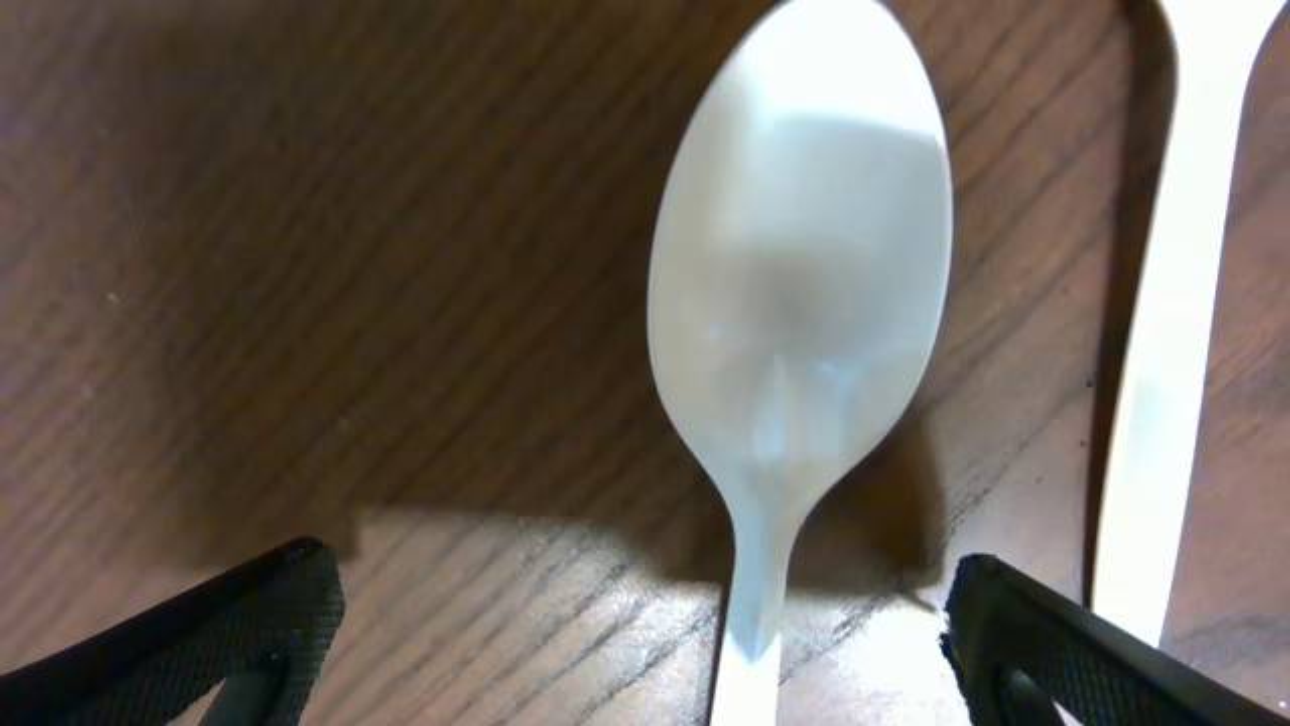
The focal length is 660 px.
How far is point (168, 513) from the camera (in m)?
0.10
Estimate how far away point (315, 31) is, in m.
0.09
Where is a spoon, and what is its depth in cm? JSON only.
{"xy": [799, 265], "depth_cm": 8.5}
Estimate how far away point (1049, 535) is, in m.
0.10
